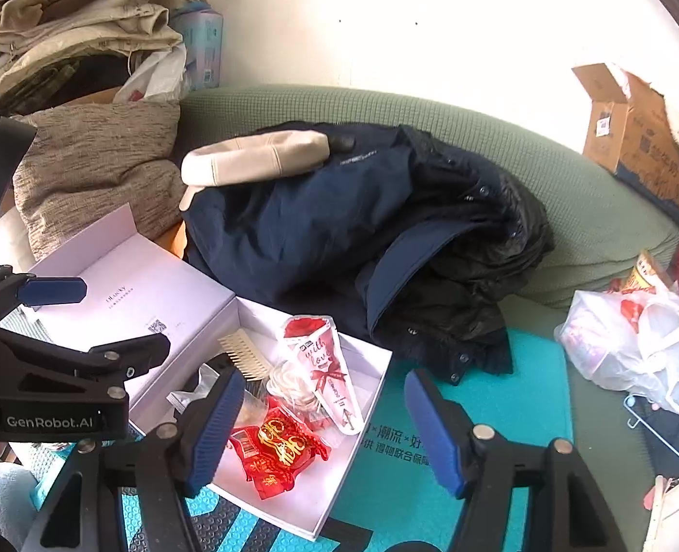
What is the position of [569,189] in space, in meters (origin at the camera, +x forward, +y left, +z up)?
(0.430, -0.448, 0.174)

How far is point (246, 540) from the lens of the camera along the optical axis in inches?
7.48

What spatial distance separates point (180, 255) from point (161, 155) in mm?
255

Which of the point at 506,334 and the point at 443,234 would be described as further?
the point at 506,334

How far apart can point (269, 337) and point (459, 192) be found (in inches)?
12.70

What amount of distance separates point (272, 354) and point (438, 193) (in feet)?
0.980

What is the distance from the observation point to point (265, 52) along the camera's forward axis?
595mm

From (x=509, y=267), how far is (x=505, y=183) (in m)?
0.111

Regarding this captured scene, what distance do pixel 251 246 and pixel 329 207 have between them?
102 millimetres

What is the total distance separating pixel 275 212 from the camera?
353 millimetres

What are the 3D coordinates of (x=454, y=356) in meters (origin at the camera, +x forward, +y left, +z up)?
(0.371, -0.157, -0.106)

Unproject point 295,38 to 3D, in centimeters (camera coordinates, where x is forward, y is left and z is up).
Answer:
(55.9, 9.7, 59.4)

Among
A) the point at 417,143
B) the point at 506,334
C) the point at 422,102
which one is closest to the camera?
the point at 417,143

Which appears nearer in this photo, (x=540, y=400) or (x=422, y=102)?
(x=540, y=400)

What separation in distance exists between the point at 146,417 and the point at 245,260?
0.723ft

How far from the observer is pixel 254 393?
319mm

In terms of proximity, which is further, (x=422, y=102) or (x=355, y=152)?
(x=422, y=102)

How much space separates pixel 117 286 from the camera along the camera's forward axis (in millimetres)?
326

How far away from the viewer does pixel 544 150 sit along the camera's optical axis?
418 mm

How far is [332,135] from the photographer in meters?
0.434

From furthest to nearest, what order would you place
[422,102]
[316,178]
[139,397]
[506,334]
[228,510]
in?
[422,102] → [506,334] → [316,178] → [139,397] → [228,510]

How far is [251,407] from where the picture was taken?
0.971ft

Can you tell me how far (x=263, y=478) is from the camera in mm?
225
